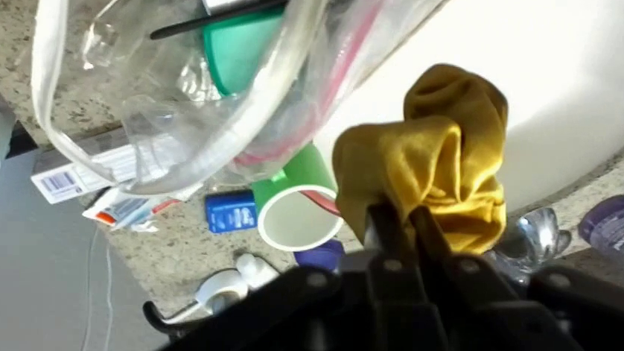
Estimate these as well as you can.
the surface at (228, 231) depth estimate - 55.7 cm
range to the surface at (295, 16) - 24.9 cm
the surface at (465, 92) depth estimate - 17.1 cm
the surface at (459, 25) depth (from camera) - 52.8 cm
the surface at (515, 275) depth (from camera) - 64.5 cm
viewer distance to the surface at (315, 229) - 49.3 cm
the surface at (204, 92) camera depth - 45.4 cm
